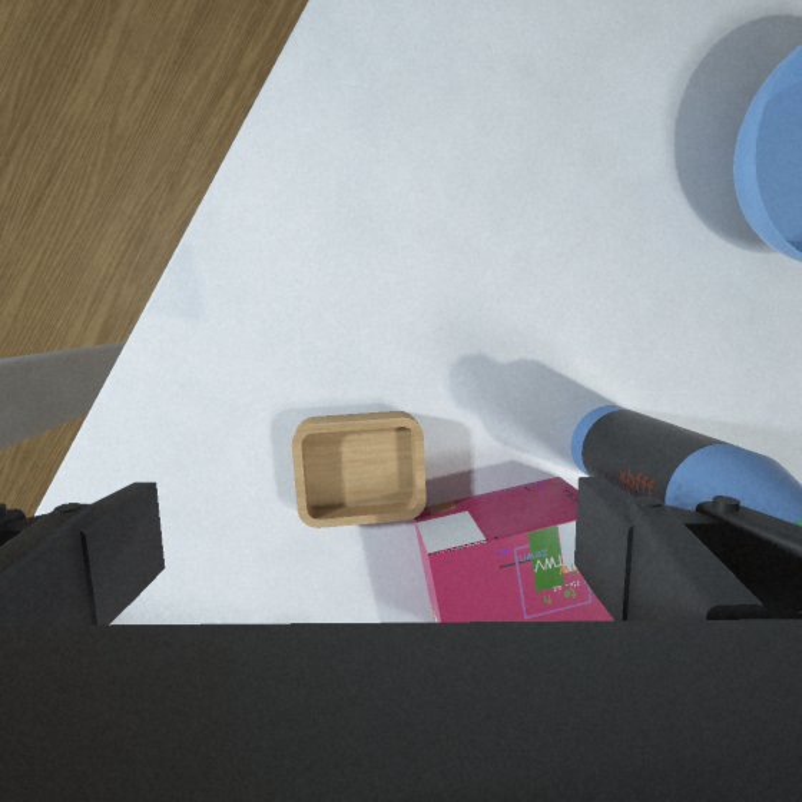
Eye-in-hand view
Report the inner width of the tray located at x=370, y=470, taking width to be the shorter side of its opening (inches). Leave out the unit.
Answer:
2.0
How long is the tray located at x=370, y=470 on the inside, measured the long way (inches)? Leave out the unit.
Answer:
2.6
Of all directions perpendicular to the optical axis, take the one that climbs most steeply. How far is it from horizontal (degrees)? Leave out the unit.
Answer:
12
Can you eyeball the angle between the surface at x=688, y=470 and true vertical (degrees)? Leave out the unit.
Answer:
0
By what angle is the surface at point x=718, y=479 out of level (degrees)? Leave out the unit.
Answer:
69
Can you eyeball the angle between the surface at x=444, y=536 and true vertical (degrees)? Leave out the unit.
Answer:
0
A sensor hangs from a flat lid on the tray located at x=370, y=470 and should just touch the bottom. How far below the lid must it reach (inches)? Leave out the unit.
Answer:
0.6
